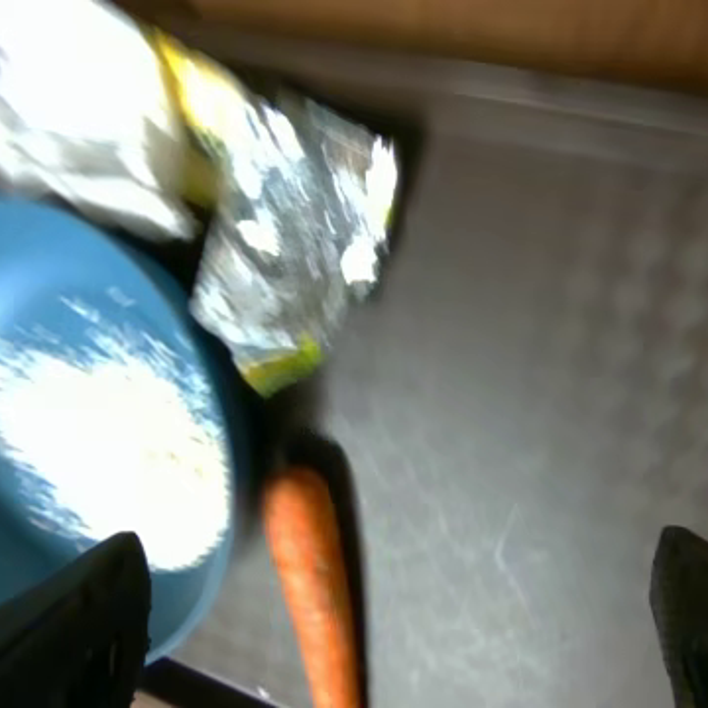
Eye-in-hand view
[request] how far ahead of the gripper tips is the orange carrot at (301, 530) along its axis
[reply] About 126 mm
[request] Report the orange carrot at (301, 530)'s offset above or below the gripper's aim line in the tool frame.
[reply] Down 96 mm
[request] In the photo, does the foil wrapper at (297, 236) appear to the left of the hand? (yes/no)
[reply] Yes
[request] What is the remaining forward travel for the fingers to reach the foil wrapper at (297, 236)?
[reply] About 155 mm
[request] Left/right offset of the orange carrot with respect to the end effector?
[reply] Left 34 mm
